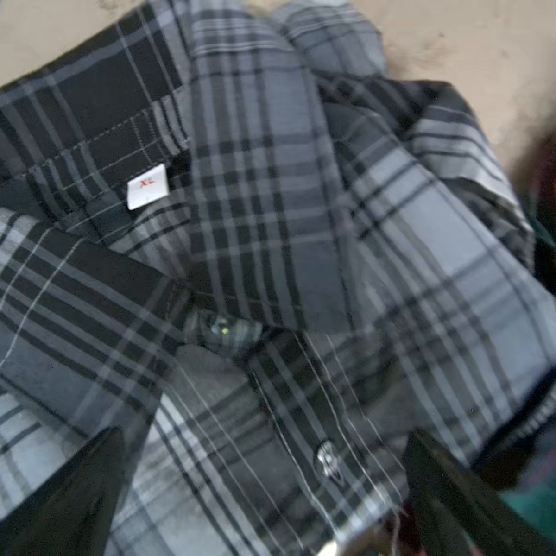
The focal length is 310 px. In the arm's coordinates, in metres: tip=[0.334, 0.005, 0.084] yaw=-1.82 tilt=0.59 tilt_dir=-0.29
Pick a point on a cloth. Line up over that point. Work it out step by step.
Cloth: at (12, 362)
Where the gripper would land: (256, 411)
Gap right in the image: about -0.098 m
Gap up in the image: about 0.020 m
Image right, in the arm's axes = (cos(yaw), sin(yaw)) = (cos(-1.82), sin(-1.82)) = (-0.247, -0.969)
Image up, in the arm's axes = (-sin(yaw), cos(yaw)) = (0.969, -0.247)
Move = gap right * image right + gap up * image up = -0.098 * (-0.247, -0.969) + 0.020 * (0.969, -0.247) = (0.044, 0.090) m
Goal = tip + move = (0.334, 0.005) + (0.044, 0.090) = (0.378, 0.095) m
Length of the move = sqrt(0.044^2 + 0.090^2) = 0.100 m
Lined up already (within 0.02 m)? 0.100 >= 0.02, so no
